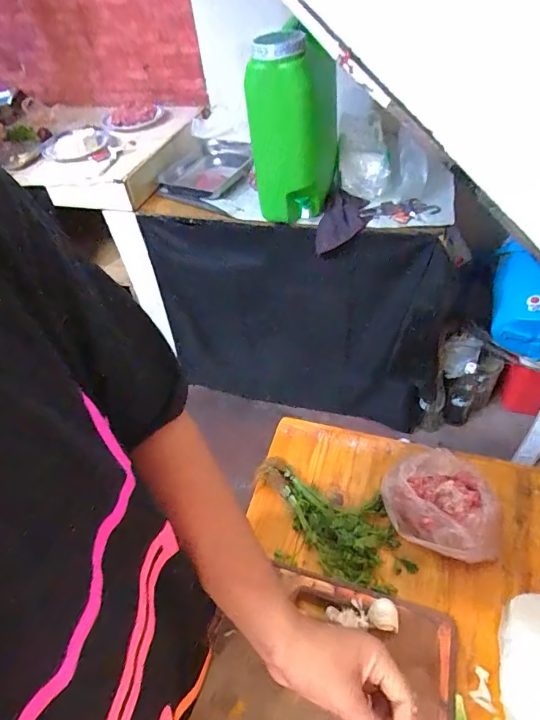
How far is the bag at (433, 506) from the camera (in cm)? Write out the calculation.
Edge pixels: (384, 505), (499, 505)
Physical size ≈ 16.5 cm
Size in pixels = 499 - 384 = 115 px
Focal length ≈ 430 px
Depth = focal length * physical size / size in pixels = 430 * 16.5 / 115 = 61.7 cm
